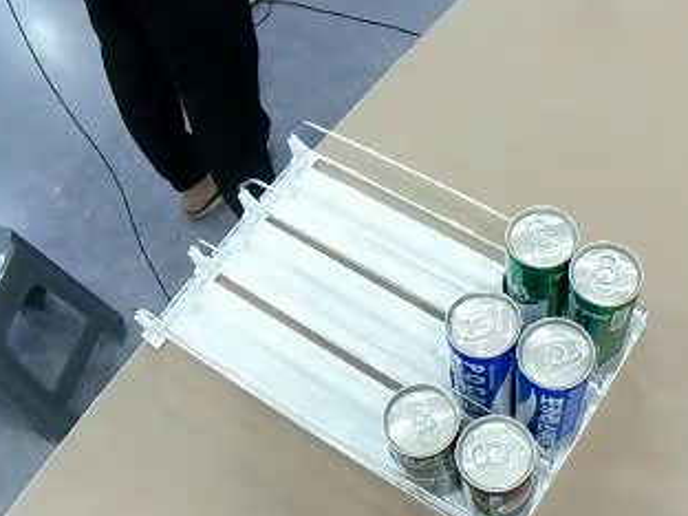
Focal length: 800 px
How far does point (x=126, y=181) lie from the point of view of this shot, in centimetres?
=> 203.0 centimetres, roughly.
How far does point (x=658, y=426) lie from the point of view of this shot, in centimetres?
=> 59.7 centimetres, roughly.
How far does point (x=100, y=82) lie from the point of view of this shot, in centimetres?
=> 227.2 centimetres, roughly.
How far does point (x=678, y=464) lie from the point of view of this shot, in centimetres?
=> 57.8 centimetres, roughly.
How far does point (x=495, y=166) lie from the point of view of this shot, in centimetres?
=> 75.7 centimetres, roughly.
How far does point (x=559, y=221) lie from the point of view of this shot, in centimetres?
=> 54.9 centimetres, roughly.
